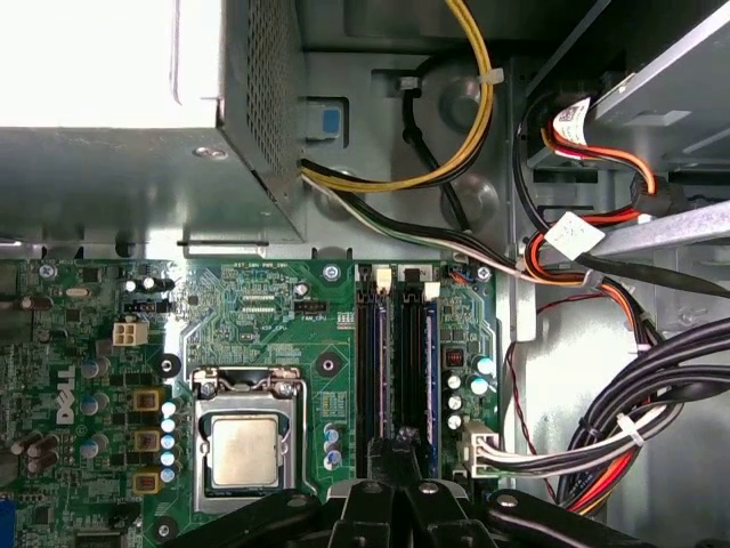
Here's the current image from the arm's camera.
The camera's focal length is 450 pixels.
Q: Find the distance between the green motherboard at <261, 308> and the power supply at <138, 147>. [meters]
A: 0.135 meters
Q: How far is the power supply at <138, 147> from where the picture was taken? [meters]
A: 0.084 meters
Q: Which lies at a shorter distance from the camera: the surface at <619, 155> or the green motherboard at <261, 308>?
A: The surface at <619, 155>
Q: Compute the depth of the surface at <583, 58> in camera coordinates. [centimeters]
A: 17.1 centimeters
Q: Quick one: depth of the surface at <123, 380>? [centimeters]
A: 20.8 centimeters
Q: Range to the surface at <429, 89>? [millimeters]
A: 232 millimeters
